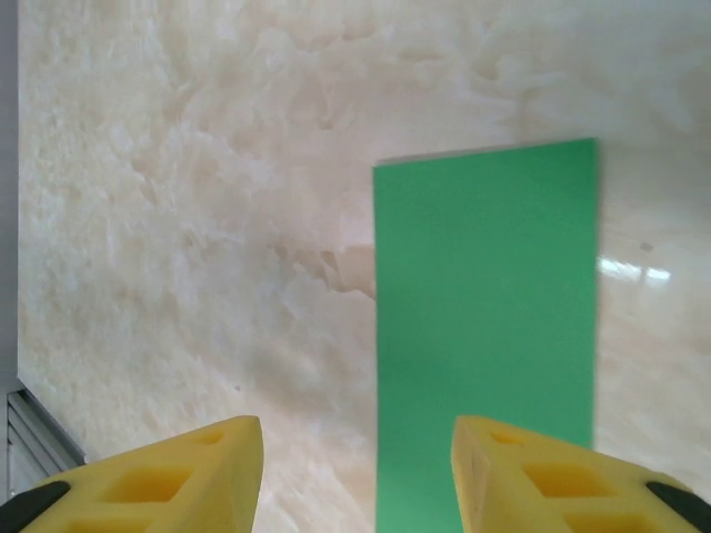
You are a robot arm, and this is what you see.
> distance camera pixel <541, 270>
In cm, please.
17.0 cm
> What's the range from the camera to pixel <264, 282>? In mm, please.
265 mm
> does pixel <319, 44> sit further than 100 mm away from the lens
yes
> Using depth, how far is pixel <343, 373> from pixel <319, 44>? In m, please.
0.174 m
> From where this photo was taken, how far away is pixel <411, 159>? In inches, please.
7.9 in
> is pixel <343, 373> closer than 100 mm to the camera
no
